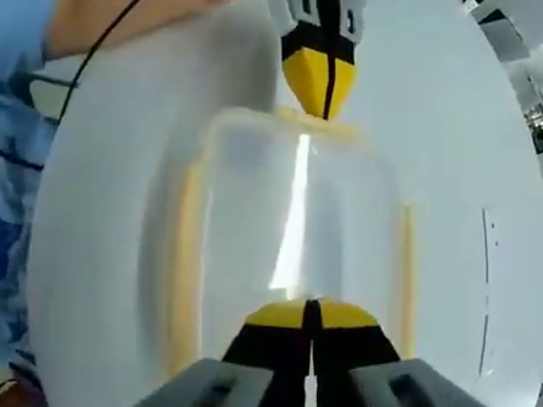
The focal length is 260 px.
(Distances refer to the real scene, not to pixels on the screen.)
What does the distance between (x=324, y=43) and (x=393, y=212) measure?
0.185 meters

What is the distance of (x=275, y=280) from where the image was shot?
20.3 cm

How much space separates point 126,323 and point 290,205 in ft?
0.558

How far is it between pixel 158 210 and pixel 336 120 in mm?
197

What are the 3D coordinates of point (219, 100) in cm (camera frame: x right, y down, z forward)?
(-5.1, -9.4, 22.5)

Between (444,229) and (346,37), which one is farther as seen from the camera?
(444,229)

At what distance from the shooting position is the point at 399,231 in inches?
9.90

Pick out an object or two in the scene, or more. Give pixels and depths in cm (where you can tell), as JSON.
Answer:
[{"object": "white table", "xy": [467, 111], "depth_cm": 38.1}, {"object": "clear storage box", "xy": [296, 209]}]

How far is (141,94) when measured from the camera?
0.203 meters

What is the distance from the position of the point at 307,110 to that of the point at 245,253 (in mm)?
117

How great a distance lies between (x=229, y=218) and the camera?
0.668 ft

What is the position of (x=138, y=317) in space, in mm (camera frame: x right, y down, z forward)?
(-104, 87, 165)

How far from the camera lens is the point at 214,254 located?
0.194 m

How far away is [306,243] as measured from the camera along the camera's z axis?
21.7 centimetres

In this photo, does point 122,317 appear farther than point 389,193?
No

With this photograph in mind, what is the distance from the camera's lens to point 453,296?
25.8cm

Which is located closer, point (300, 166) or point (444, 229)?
point (300, 166)

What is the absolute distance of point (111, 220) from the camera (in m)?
0.175
